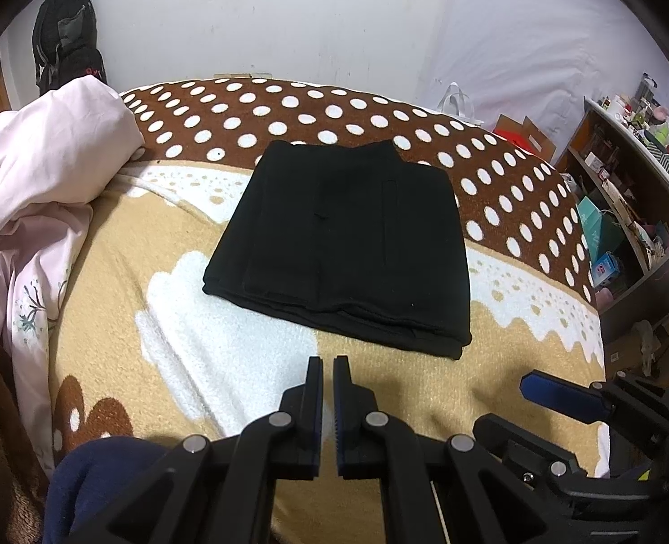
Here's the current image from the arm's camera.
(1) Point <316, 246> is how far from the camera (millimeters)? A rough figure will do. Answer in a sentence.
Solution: The distance from the camera to point <316, 246> is 232 mm.
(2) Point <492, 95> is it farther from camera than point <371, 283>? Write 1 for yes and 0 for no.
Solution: 1
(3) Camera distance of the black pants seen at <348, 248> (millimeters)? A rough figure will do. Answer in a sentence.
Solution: The estimated depth of the black pants seen at <348, 248> from the camera is 235 mm.
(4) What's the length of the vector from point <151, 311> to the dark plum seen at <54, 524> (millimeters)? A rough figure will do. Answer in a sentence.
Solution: I'd need a view that shows the dark plum, and this one doesn't.
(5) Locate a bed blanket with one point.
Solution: <250, 353>
